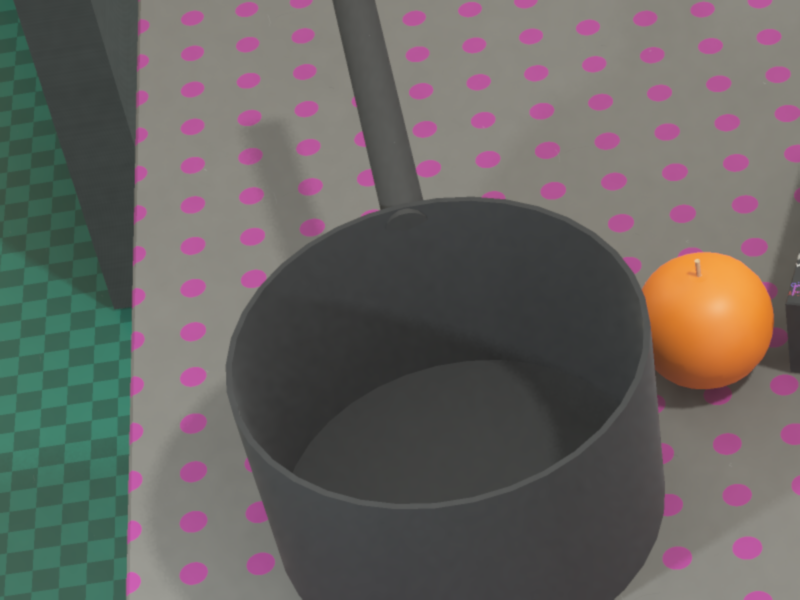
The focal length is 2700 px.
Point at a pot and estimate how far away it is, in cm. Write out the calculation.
Position in the image: (448, 390)
Edge pixels: (250, 300), (645, 300)
Span in pixels = 645 − 250 = 395 px
True span ≈ 19.0 cm
Distance from the camera = focal length × true span ÷ span in pixels = 2700 × 19.0 ÷ 395 = 129.9 cm
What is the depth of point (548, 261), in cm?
133.3
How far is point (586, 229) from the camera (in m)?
1.297
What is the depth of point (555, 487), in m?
1.201
